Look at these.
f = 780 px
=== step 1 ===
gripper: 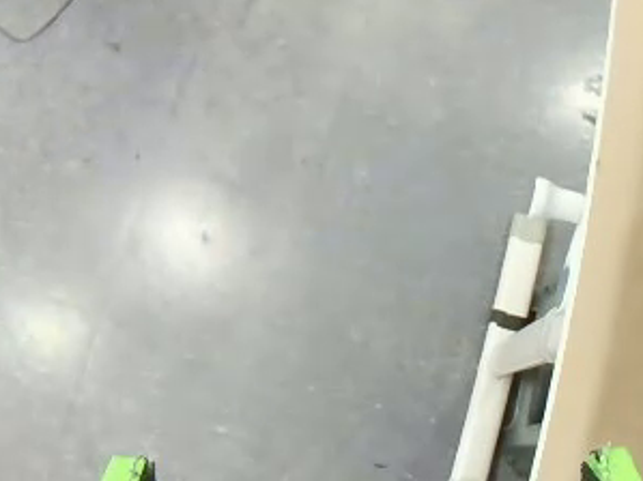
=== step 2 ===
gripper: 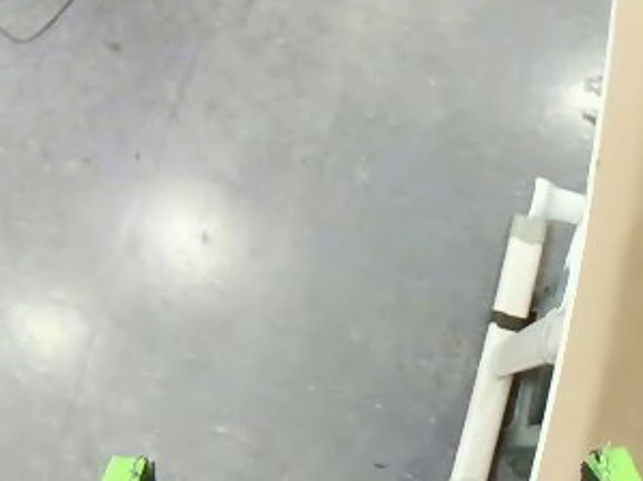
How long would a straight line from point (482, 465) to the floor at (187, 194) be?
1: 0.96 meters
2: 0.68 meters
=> 2
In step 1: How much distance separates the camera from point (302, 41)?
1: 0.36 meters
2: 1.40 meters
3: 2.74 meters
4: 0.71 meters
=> 2
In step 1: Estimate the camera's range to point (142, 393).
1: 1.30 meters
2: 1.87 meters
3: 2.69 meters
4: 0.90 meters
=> 1
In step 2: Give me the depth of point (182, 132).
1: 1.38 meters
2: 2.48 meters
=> 1
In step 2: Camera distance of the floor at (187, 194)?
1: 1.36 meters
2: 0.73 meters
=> 1
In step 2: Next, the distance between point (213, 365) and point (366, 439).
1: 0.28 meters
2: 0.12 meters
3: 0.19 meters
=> 1
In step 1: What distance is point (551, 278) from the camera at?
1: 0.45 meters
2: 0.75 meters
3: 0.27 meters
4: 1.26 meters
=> 4
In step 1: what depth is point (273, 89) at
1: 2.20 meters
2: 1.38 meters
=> 2
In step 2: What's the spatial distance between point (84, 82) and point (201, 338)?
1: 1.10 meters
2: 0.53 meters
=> 2
